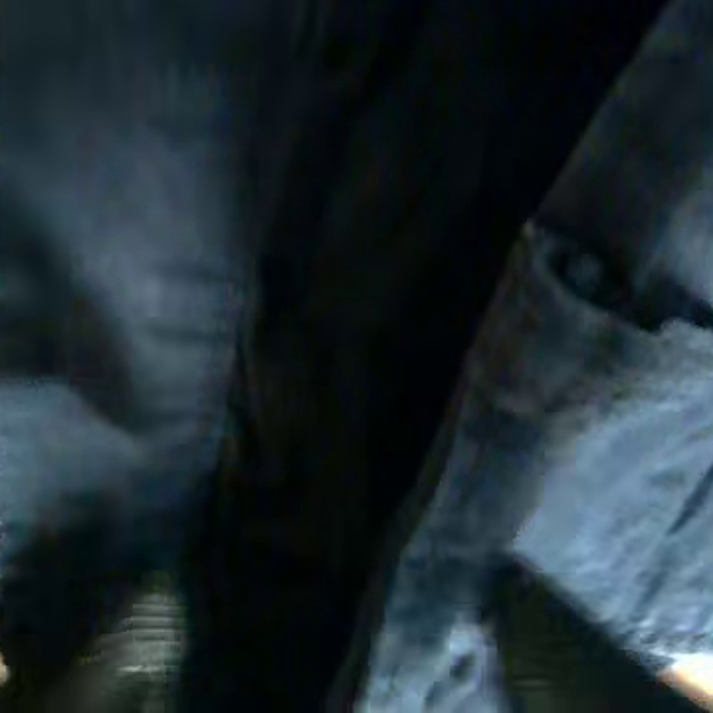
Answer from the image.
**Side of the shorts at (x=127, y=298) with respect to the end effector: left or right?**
left

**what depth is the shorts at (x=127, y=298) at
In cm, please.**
approx. 9.7 cm

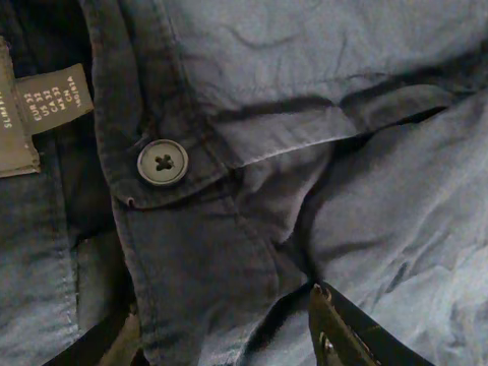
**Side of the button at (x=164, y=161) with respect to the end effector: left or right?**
left

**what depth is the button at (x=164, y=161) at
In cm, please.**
approx. 10.9 cm

